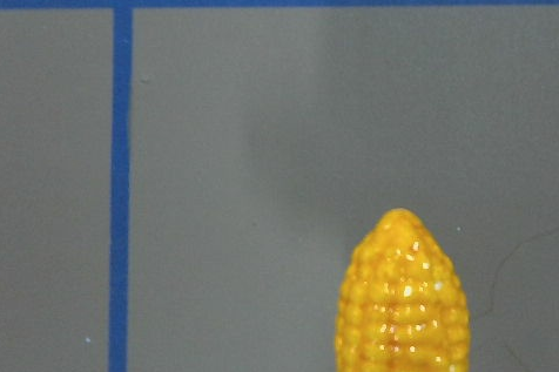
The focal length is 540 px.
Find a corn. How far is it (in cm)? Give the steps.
Position in the image: (402, 326)
Endpoints: (336, 325), (467, 325)
Size in pixels = 467 - 336 = 131 px
True size ≈ 3.5 cm
Depth = focal length × true size / size in pixels = 540 × 3.5 / 131 = 14.4 cm
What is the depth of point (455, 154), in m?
0.232
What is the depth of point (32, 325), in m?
0.272
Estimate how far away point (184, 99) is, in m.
0.252
